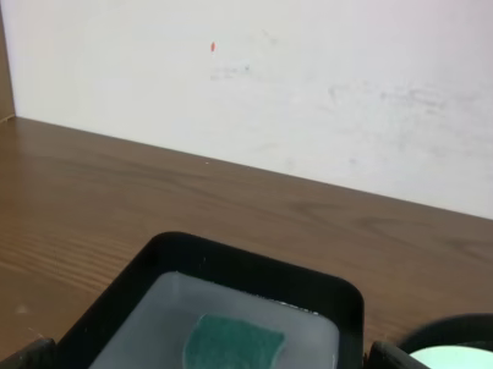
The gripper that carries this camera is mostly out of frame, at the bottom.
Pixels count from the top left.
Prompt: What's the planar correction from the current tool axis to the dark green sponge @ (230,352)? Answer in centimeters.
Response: Right by 1.3 centimeters and down by 12.8 centimeters.

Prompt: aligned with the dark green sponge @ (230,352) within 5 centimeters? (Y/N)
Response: N.

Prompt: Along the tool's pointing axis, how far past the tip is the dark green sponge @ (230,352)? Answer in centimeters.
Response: About 13.3 centimeters.

